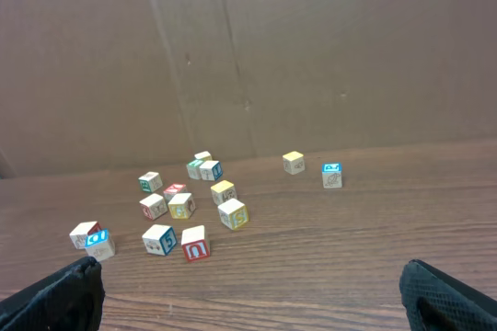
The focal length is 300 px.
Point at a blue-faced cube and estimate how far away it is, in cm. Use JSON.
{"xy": [331, 168], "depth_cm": 47.7}
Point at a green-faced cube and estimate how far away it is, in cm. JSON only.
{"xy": [149, 180], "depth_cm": 57.7}
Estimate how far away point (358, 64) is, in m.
0.54
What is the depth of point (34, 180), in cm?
78.3
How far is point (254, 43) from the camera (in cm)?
55.6
